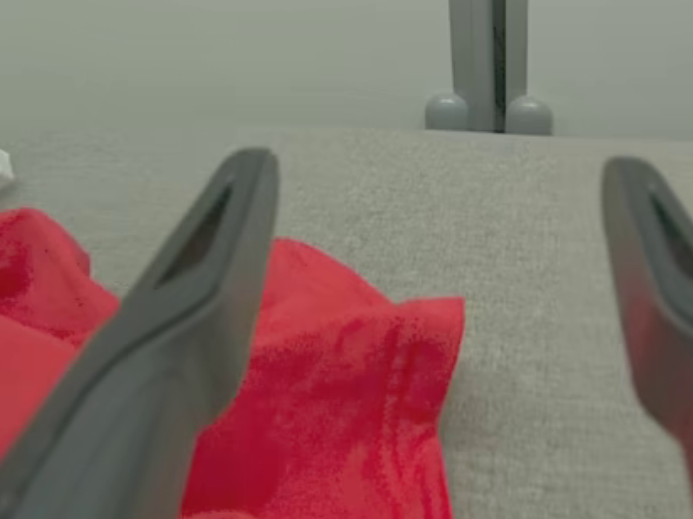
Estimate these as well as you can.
### Find the depth of the spot at pixel x=7, y=80. In centimetres, please. No need to be exact.
about 80 cm

### How far into the scene is the spot at pixel x=2, y=386, counting from the camera? In centimetres, please. No need to be exact.
about 24 cm

### Camera distance of the spot at pixel x=665, y=258? In centimetres, please. No need to be exact.
about 9 cm

### What is the distance between the camera and the spot at pixel x=341, y=499? In centimetres, please. No need to be exact.
about 21 cm

### From the camera, how far is the spot at pixel x=623, y=19? In centimetres, please. No need to be exact.
about 60 cm

### Can you measure the spot at pixel x=102, y=206 to the spot at pixel x=665, y=258? In centimetres, please. No need to be exact.
about 31 cm

